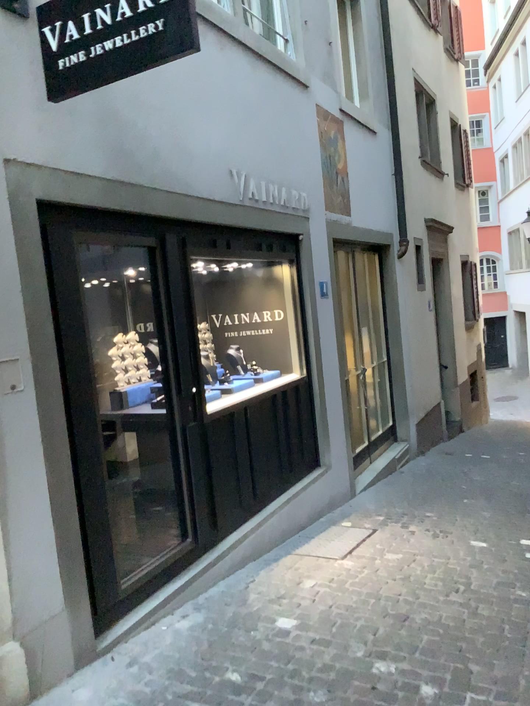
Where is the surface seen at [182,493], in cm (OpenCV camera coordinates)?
(-49, 89, 355)

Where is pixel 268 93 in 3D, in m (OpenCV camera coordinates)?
(0.03, -1.99, 4.66)

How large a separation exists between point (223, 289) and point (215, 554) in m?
1.74

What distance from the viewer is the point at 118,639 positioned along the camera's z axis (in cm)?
288

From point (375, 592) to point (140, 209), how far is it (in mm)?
2553

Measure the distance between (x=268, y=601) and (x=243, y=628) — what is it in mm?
343

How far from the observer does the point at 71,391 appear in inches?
110

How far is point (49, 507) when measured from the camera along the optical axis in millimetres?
2559

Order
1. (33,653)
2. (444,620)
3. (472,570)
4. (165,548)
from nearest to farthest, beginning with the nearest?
(33,653) → (444,620) → (165,548) → (472,570)

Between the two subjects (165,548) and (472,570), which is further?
(472,570)

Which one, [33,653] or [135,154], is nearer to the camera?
[33,653]

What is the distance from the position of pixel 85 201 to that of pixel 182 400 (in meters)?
1.35

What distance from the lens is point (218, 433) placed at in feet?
13.0

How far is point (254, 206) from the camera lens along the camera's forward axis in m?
4.39

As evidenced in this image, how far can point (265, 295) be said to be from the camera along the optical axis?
180 inches

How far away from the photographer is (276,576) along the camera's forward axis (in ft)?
12.1

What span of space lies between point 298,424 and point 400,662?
2476 mm

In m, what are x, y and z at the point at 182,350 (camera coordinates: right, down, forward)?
(-0.51, 0.03, 3.68)

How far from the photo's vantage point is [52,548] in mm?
2562

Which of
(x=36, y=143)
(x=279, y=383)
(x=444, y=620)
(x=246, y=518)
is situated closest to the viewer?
(x=36, y=143)

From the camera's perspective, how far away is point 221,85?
4.06 m

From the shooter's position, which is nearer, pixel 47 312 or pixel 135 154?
pixel 47 312

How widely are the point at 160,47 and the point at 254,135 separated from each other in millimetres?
2324
